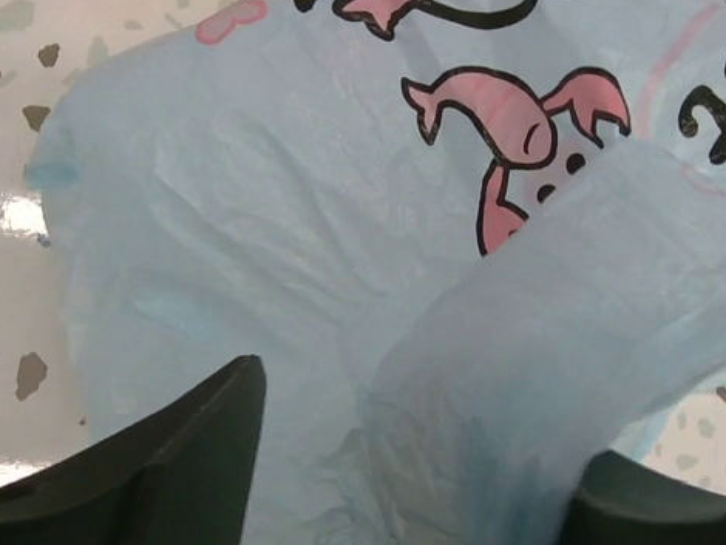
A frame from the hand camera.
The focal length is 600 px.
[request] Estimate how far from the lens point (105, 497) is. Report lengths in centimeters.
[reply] Point (105, 497) sits about 7.2 cm away.
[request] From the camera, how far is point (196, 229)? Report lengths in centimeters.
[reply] Somewhere near 22.9 cm.
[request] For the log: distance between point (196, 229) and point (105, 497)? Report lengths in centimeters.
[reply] Around 16.6 cm.
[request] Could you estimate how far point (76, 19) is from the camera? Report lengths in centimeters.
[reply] 29.8 cm, roughly.
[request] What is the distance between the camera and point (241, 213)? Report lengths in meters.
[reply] About 0.230 m.
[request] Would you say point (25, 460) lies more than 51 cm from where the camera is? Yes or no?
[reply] No
